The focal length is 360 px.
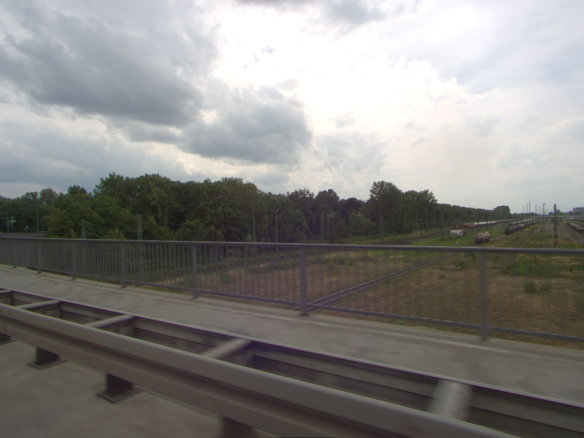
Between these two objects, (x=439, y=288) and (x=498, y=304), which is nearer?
(x=498, y=304)

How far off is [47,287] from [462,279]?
2354 inches

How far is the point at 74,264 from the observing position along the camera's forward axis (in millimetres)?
9270

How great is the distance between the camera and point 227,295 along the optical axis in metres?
48.9

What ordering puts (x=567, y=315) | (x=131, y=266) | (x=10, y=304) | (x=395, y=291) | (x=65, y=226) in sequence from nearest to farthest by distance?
(x=10, y=304), (x=131, y=266), (x=567, y=315), (x=395, y=291), (x=65, y=226)

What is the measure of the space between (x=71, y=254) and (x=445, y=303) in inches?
1588

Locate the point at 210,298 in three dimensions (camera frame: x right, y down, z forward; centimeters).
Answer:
(-1049, 996, 4678)

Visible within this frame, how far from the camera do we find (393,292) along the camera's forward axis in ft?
156

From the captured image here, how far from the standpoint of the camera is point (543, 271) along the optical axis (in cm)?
5763

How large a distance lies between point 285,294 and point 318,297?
462 cm

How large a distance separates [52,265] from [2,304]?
270 inches

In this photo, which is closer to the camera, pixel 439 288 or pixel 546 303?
pixel 546 303

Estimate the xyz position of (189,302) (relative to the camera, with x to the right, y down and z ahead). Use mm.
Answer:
(-12677, 9949, 44828)

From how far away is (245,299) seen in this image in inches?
1809

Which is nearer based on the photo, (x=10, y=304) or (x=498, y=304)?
(x=10, y=304)

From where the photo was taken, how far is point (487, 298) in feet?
141

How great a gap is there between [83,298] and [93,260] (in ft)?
7.33

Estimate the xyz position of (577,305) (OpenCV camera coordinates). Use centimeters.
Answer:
(3073, 896, 3749)

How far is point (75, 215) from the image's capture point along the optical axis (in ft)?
265

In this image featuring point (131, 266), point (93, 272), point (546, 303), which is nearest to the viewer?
point (131, 266)

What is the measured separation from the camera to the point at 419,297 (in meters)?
44.7

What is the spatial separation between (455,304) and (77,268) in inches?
1586

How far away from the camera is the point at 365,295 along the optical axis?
45.7 meters
